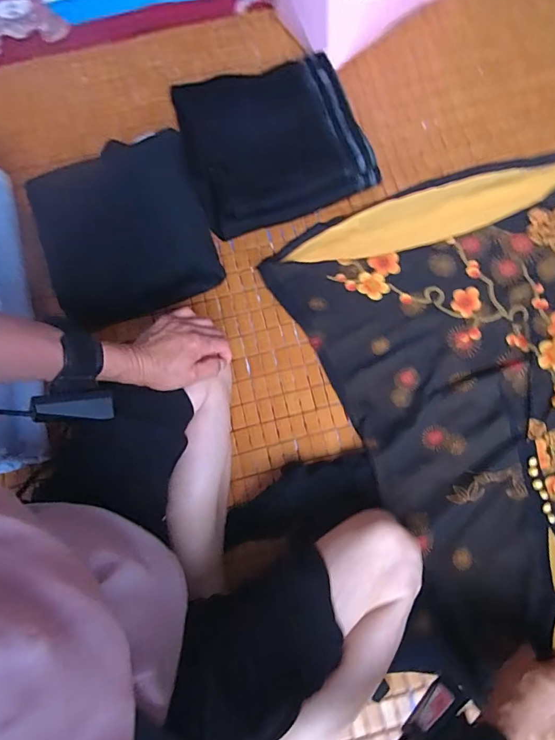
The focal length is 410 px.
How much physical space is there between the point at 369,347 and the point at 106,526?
1.355ft

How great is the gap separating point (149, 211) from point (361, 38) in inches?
18.36

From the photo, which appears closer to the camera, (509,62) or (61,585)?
(61,585)

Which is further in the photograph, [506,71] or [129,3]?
[129,3]

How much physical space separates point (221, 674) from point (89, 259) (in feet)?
1.914

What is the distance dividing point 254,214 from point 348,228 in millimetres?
147

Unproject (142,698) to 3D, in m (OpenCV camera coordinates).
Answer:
(-0.105, 0.263, 0.302)

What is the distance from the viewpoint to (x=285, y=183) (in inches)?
27.34

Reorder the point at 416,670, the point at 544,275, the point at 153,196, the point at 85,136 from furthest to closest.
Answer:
the point at 85,136 > the point at 153,196 > the point at 544,275 > the point at 416,670

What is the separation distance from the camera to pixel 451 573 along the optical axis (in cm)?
47.8

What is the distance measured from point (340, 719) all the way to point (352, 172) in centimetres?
71.1

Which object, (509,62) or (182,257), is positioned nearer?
(182,257)

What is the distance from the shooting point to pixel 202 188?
0.704 metres

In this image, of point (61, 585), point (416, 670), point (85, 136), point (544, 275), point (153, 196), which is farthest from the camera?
point (85, 136)

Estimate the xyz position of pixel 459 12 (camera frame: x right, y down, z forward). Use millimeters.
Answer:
(323, -587, 785)

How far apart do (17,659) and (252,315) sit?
0.529 metres

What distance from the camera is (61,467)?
1.984ft

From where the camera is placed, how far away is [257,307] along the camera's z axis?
2.200 feet

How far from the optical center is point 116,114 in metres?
0.866

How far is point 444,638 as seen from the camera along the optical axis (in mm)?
444

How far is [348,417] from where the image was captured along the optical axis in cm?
58.1

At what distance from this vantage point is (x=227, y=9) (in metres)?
0.903

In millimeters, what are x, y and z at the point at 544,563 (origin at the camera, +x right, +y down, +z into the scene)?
(357, 260, 467)
